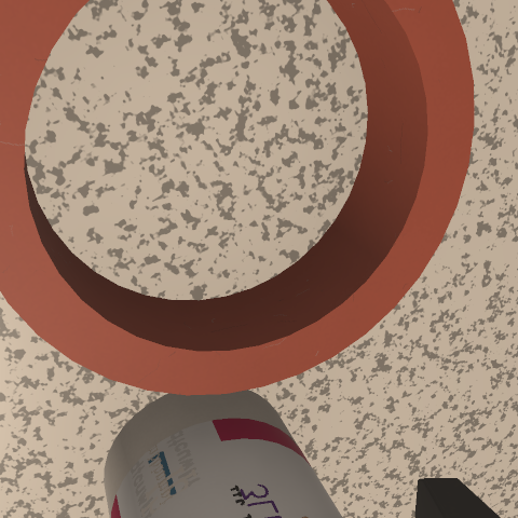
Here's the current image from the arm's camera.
Q1. What forward distance along the gripper's pointing direction separates the fingertips from the point at (418, 118)?
A1. 1.9 inches.

Q2. how much sideways and how much vertical for the gripper to target the roll of tape at (267, 314)
A2. 1.3 inches to the right / 0.4 inches up.

Q3. how far do my fingers have to go to hit the point at (450, 9), each way
A3. 2.6 inches to the right / 2.9 inches up / 1.7 inches forward.

Q4. How far do I shift left or right to line up with the point at (297, 172)?
A4. 1.6 inches to the right.

Q5. Tell me whether the point at (418, 118) sits left of the fingers. Yes or no?
A5. No.

Q6. Gripper vs the point at (418, 118) in the camera picture: move up or move down to point straight at it?
A6. Up.

Q7. Up or down, and how much, to bring the fingers in line with the point at (297, 172) in the wrist camera picture?
A7. 1.6 inches up.

Q8. The roll of tape at (267, 314) — how far ahead of the fingertips along the approach axis?
A8. 2.2 inches.

